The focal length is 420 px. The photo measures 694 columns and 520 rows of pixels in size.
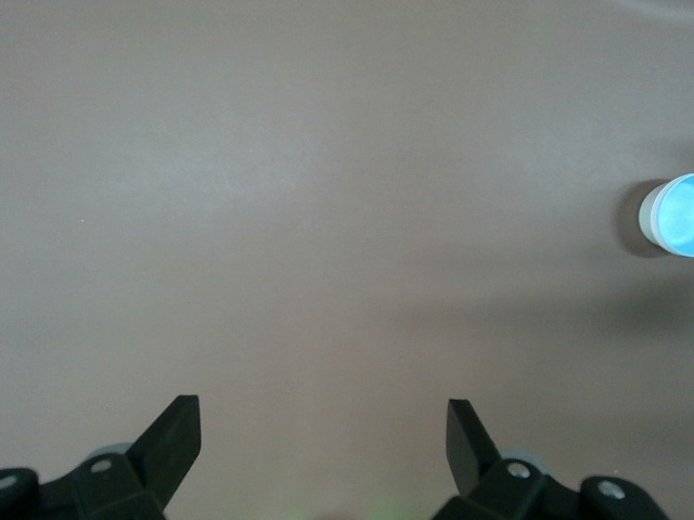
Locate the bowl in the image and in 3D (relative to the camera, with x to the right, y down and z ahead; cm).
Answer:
(672, 216), at (46.6, -7.0, 60.2)

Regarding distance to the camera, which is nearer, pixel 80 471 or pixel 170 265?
pixel 80 471

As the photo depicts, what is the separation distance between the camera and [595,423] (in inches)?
26.85

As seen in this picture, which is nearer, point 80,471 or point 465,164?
point 80,471

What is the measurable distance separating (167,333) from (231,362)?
4.44 inches

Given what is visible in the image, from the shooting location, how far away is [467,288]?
0.66 meters

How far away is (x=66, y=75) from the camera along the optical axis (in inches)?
24.68

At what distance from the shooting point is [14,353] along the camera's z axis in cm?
67.8

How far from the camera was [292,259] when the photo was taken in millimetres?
659

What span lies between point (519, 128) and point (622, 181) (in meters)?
0.18

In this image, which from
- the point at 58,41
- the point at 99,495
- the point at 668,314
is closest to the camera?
the point at 99,495

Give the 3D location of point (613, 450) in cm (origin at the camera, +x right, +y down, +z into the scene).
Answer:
(43.3, 30.6, 68.6)

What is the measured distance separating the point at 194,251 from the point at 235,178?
0.13 m

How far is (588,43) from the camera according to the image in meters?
0.62

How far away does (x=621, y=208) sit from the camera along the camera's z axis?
2.124ft

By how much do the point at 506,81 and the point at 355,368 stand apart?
1.642 feet

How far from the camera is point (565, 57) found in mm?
622

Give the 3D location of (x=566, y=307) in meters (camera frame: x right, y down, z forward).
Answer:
(0.343, 0.068, 0.664)
